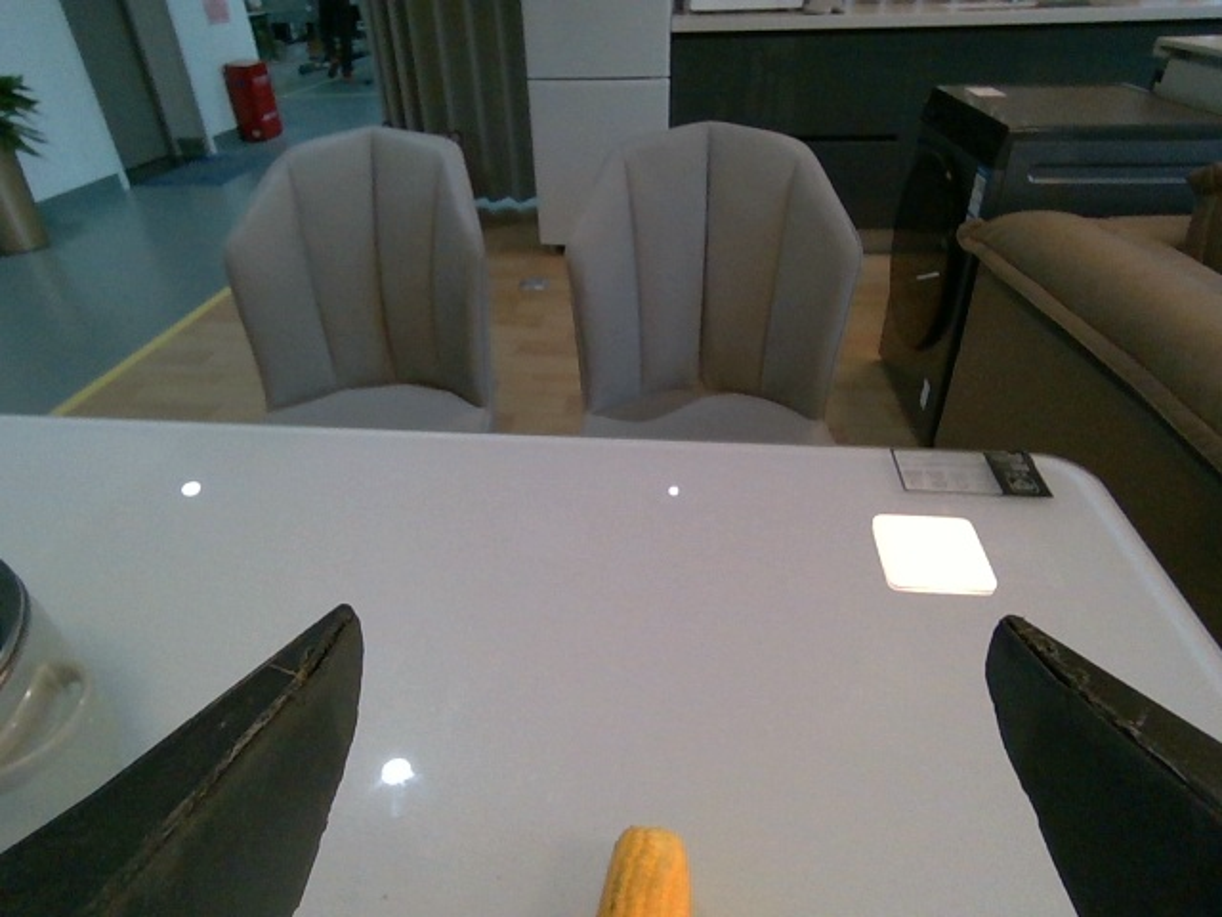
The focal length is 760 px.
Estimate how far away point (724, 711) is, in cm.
50.8
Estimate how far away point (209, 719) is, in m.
0.076
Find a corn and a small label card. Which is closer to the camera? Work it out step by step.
Corn: at (646, 883), depth ≈ 35.3 cm
Small label card: at (927, 469), depth ≈ 75.3 cm
Comparison: 35.3 < 75.3
Answer: corn
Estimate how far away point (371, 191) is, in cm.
124.4
